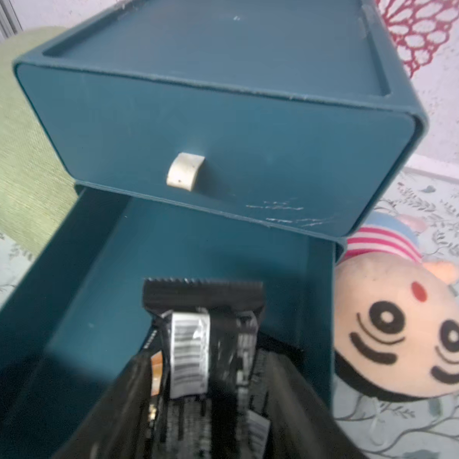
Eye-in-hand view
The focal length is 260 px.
Which way should the drawer at pixel 62,338 slide to get farther from the centre of the photo, left or right? left
Suppose the drawer at pixel 62,338 gets bumped leftward in the photo. Does that move it toward the centre? no
